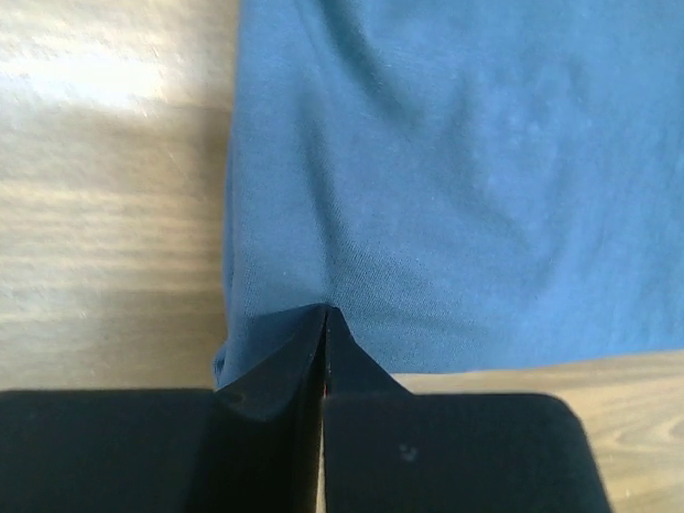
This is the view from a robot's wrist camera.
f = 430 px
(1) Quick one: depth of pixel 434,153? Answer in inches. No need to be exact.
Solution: 6 inches
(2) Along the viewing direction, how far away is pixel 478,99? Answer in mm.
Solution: 154 millimetres
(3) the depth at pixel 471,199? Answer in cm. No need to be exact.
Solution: 16 centimetres
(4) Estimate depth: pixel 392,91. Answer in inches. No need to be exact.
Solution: 6 inches
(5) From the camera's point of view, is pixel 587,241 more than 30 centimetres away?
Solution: no
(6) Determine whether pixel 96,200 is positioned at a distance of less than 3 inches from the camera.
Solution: no
